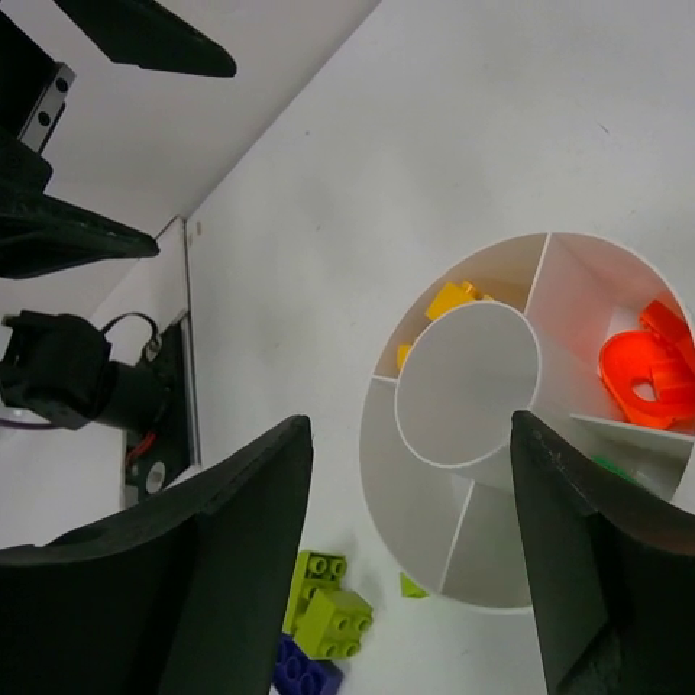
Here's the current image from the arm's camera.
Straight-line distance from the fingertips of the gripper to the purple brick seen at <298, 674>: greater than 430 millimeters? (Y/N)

N

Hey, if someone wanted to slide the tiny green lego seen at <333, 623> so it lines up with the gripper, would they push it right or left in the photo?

Right

